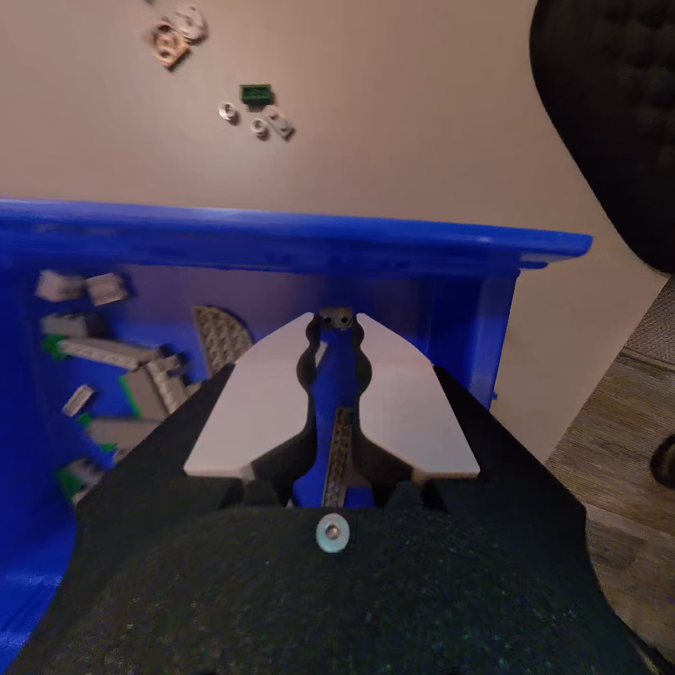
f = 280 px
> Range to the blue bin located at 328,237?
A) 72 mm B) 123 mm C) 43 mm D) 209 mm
A
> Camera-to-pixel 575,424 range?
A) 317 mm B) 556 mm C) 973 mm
C
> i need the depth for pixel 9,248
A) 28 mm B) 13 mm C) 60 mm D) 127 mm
D
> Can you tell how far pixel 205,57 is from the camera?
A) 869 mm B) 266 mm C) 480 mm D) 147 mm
D
